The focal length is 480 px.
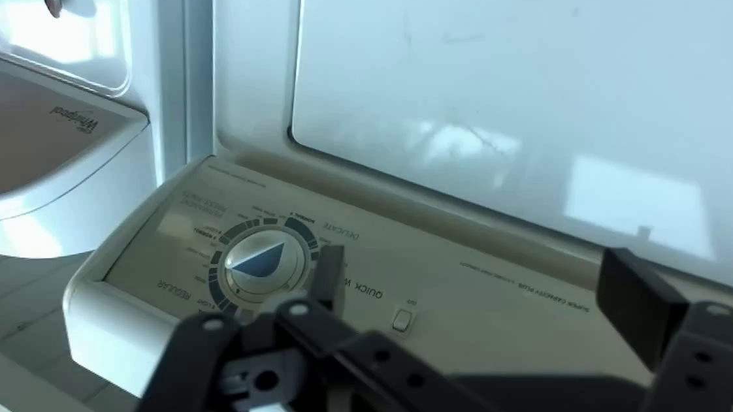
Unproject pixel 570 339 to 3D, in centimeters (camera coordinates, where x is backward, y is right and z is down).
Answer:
(-32.9, 14.2, 9.3)

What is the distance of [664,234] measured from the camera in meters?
0.340

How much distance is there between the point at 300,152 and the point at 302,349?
0.357 metres

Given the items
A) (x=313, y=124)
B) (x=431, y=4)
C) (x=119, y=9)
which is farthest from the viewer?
(x=119, y=9)

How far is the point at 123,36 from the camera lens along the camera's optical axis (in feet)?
1.590

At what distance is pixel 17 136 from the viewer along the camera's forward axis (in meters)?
0.499

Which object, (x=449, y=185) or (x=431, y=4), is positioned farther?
(x=449, y=185)

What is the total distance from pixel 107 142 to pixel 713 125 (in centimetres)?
51.6

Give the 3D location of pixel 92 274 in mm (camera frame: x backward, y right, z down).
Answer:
(-372, -209, 53)

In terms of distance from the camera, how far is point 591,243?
0.369m

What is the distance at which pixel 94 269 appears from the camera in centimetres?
37.4

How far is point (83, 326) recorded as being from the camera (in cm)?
37.1

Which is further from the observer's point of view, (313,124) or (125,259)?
(313,124)

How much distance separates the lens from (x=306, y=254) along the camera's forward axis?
1.264 feet

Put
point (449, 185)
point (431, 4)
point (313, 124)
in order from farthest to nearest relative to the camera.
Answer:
point (313, 124), point (449, 185), point (431, 4)

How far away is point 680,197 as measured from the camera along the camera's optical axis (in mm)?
327

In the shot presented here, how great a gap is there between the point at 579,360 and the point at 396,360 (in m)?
0.279

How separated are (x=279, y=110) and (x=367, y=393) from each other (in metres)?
0.381

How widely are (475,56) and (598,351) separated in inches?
8.84

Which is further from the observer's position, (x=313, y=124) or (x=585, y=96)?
(x=313, y=124)

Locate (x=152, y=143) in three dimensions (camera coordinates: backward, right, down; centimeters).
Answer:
(-52.5, -23.1, -6.7)

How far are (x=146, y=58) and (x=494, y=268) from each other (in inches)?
15.30

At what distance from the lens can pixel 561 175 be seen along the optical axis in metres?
0.356
